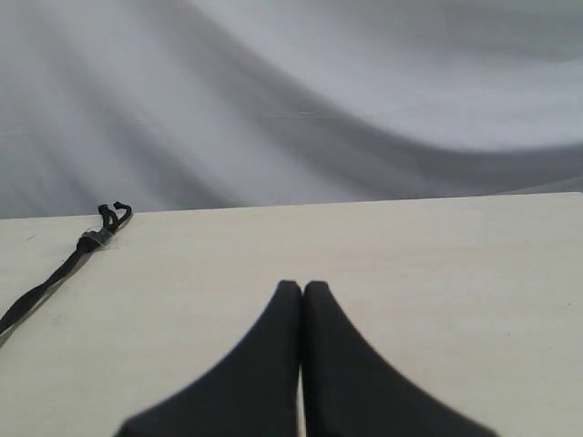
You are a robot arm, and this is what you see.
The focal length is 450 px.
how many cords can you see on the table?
there's just one.

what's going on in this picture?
a dark cord with a knot near its end lies on the left side of a pale, mostly bare tabletop, with a whitish sheet hanging behind it and a dark blurry gripper at the bottom.

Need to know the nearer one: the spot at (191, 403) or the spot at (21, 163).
The spot at (191, 403)

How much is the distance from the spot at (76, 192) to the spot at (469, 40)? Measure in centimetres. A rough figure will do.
89 centimetres

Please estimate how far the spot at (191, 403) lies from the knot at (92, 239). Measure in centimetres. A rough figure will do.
61 centimetres

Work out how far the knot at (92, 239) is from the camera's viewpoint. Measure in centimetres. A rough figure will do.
61 centimetres

